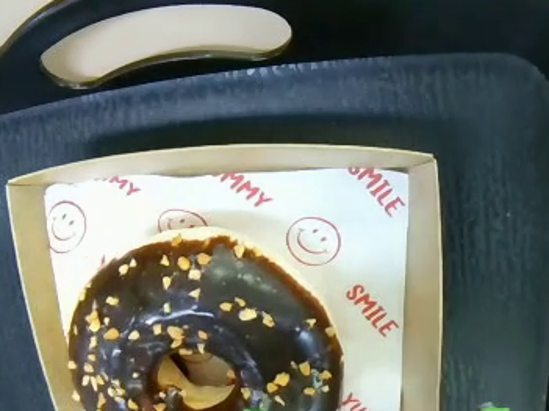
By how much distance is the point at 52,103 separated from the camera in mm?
195

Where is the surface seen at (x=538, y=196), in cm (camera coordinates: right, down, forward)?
(8.6, -0.5, 17.2)

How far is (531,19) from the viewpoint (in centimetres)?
14.7

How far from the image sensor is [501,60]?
0.536 ft

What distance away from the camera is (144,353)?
17.1 cm

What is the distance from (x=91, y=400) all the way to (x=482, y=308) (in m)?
0.14

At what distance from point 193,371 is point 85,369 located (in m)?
0.04

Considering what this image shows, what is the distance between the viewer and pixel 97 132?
195 mm

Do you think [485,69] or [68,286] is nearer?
[485,69]

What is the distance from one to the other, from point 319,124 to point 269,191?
0.090ft

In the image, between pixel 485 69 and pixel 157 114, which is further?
pixel 157 114

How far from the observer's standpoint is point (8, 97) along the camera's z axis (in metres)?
0.19

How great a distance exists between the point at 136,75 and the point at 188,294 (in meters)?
0.07

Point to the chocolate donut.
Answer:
(199, 357)

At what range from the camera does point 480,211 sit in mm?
178

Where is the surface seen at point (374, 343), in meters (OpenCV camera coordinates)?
(0.034, 0.047, 0.186)

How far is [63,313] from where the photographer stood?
188mm
